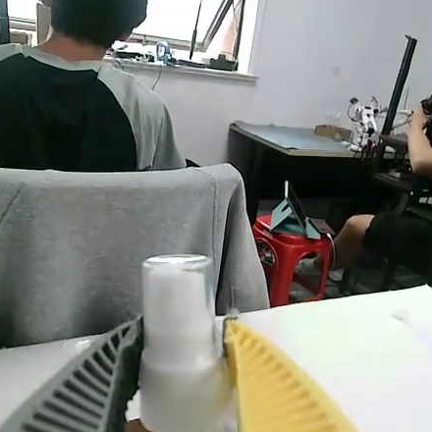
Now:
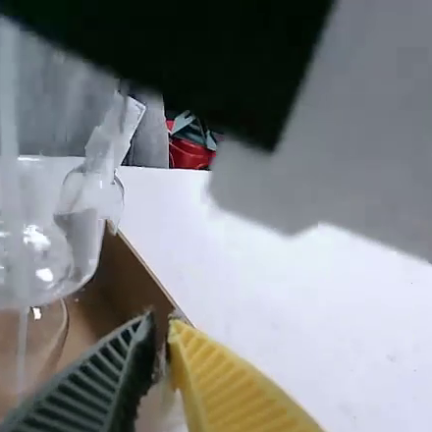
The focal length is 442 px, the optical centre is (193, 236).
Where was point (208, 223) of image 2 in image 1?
[312, 363]
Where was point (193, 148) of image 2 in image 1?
[294, 239]
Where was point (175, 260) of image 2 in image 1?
hidden
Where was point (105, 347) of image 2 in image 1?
on the gripper
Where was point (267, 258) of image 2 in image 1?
[376, 401]
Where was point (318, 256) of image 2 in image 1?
out of view
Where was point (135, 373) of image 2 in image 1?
on the gripper
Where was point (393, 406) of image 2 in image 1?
out of view
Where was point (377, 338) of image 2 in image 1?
out of view
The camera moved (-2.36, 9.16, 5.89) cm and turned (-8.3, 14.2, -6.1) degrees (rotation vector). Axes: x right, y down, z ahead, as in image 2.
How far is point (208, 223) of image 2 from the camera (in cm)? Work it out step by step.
Match in image 1: (312, 363)
Lens distortion: small
Corrected for the turn = (312, 363) rotated by (8.3, -14.2, 6.1) degrees = (188, 298)
Disparity in y = 298 - 223 = 75 px
Pixels from centre = 298 - 236 = 62 px
Depth = (focal length * move down - pixels from centre * move ahead) / disparity = (442 * 9.16 - 62 * 5.89) / 75 = (4048.72 - 365.18) / 75 = 3683.54 / 75 = 49.1 cm
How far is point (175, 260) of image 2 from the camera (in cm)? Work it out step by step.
Match in image 1: hidden, so can't triangulate
Depth ≈ 40.5 cm
